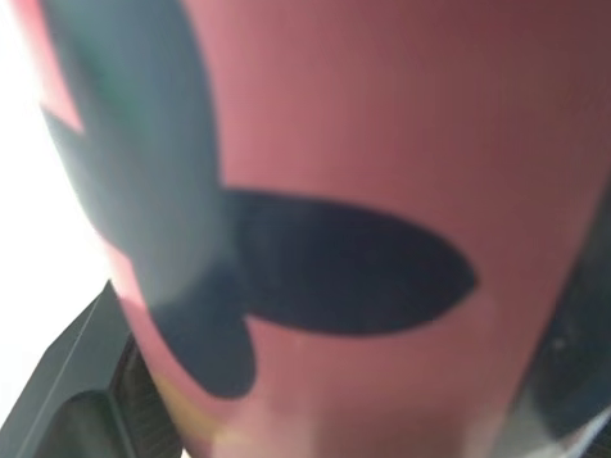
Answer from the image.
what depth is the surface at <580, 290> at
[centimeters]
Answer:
6.2 centimeters
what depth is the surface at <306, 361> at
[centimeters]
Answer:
7.1 centimeters
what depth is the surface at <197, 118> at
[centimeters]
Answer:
5.3 centimeters
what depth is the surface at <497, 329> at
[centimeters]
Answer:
6.4 centimeters
